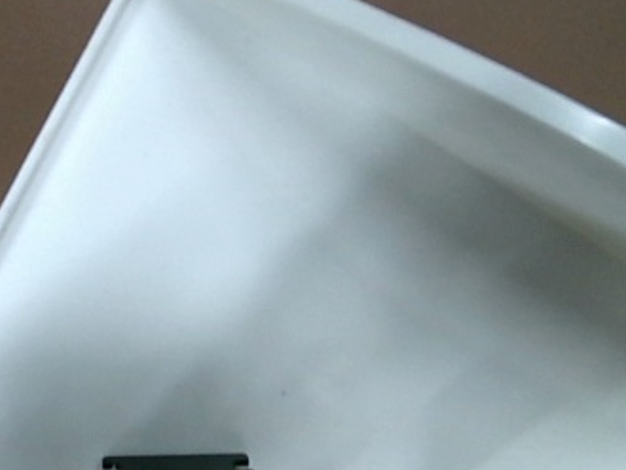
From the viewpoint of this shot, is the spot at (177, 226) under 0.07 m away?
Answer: No.
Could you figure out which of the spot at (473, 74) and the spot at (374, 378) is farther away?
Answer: The spot at (374, 378) is farther.
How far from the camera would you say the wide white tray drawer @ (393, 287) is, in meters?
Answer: Approximately 0.167 m.
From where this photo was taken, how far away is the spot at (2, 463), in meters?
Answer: I'd estimate 0.150 m.
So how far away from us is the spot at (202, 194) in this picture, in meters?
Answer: It's roughly 0.153 m from the lens.
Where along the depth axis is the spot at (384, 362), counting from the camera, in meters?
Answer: 0.170 m or so.
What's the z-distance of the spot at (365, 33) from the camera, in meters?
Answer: I'd say 0.131 m.
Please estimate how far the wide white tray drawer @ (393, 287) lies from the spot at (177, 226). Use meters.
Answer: About 0.050 m apart.
